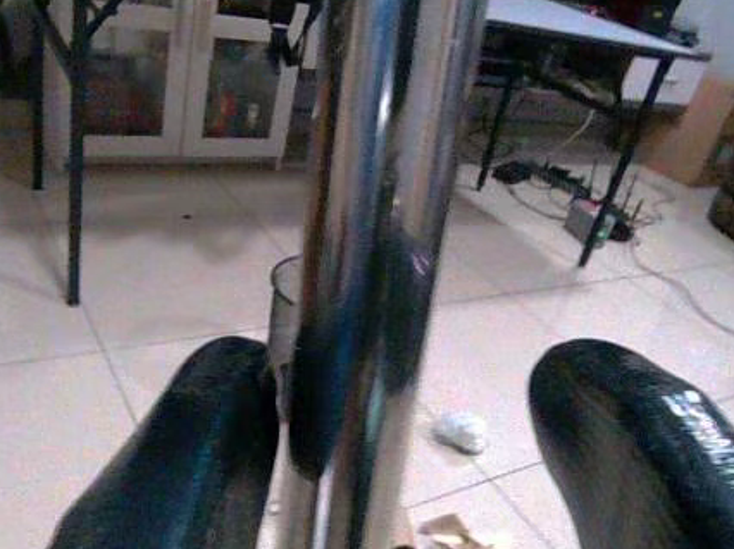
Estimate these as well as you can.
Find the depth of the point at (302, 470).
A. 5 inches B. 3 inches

B. 3 inches

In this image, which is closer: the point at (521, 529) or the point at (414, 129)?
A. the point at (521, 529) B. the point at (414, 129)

B. the point at (414, 129)

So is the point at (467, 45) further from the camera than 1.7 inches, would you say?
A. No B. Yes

B. Yes

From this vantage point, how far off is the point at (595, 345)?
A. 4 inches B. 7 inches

A. 4 inches

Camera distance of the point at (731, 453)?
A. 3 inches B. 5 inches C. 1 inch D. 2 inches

A. 3 inches

